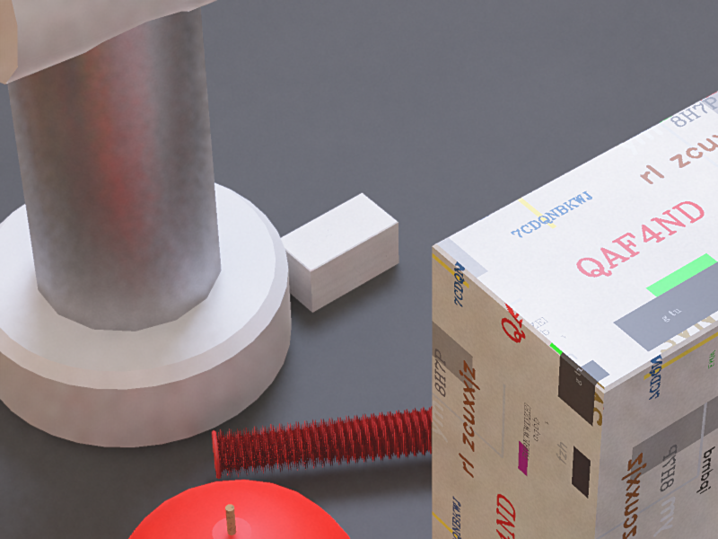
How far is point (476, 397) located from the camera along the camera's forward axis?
600 millimetres

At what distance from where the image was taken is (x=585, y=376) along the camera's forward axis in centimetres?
55.3

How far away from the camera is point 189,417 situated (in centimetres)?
82.1

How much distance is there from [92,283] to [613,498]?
273mm

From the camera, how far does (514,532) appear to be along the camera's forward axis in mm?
615

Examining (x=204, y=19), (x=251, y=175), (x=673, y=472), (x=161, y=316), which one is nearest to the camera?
(x=673, y=472)

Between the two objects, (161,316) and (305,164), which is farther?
(305,164)

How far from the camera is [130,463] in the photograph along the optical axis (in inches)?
32.48

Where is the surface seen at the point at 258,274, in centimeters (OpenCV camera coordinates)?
(-3.3, 0.2, 83.7)

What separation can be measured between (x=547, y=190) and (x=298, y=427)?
234 millimetres

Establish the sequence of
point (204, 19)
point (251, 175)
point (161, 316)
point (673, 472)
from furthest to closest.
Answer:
point (204, 19) → point (251, 175) → point (161, 316) → point (673, 472)

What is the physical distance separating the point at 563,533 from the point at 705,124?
104 mm

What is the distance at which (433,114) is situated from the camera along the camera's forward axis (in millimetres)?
949

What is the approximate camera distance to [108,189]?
0.778 m

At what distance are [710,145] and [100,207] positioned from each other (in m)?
0.240

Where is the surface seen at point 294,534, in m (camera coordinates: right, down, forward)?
(-0.018, 0.074, 0.713)

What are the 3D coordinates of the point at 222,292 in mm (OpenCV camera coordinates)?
(-45, 7, 831)

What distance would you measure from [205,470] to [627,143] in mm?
260

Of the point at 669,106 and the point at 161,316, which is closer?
the point at 161,316

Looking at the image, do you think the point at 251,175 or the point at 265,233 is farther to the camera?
the point at 251,175

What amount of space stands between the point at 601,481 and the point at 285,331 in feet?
0.950

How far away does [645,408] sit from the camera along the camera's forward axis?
564 millimetres

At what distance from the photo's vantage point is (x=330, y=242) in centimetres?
87.0
